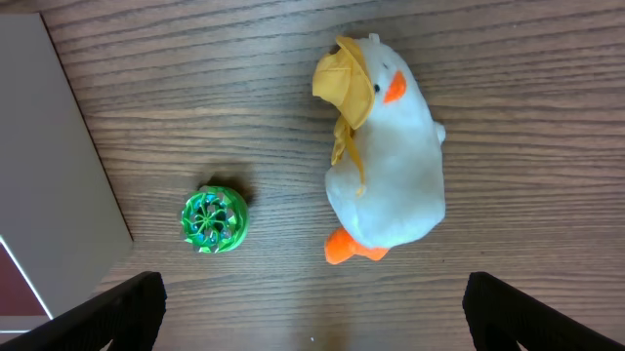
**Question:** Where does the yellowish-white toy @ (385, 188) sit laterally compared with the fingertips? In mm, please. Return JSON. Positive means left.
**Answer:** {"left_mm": -42}

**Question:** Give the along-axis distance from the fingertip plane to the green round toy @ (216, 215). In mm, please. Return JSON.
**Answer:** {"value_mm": 130}

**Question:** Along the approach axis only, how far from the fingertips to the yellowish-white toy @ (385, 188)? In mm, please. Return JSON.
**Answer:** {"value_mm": 86}

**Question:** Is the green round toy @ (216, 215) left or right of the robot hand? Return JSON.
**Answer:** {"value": "left"}

